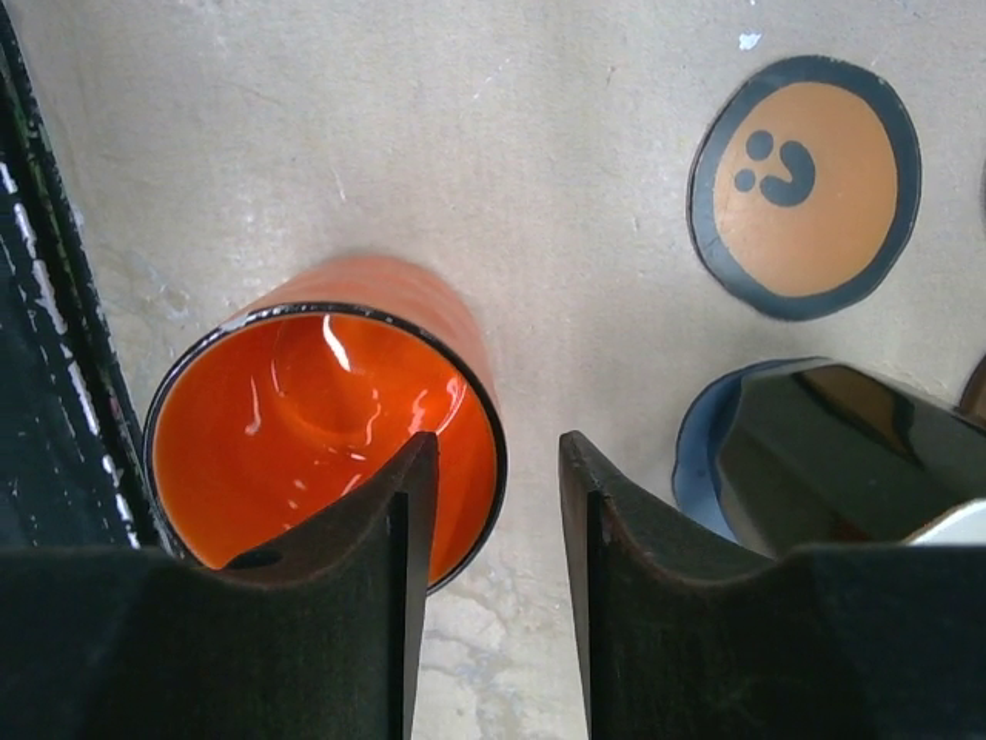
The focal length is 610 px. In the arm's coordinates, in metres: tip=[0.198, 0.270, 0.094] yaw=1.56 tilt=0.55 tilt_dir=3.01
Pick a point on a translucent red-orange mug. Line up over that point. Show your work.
Translucent red-orange mug: at (288, 404)
Going straight down, the gripper lands at: (483, 345)
Error right in the picture: about -0.065 m
Error up in the picture: about -0.010 m
Picture right, in the arm's axes = (cos(yaw), sin(yaw)) = (cos(1.56), sin(1.56)) = (0.011, 1.000)
Picture up, in the arm's axes = (-sin(yaw), cos(yaw)) = (-1.000, 0.011)
Move = error right * picture right + error up * picture up = -0.065 * (0.011, 1.000) + (-0.010) * (-1.000, 0.011) = (0.009, -0.065) m
Goal = tip + move = (0.198, 0.270) + (0.009, -0.065) = (0.207, 0.205) m
Length of the move = sqrt(0.009^2 + (-0.065)^2) = 0.066 m
Lined up to begin with (within 0.02 m)? 0.066 >= 0.02, so no
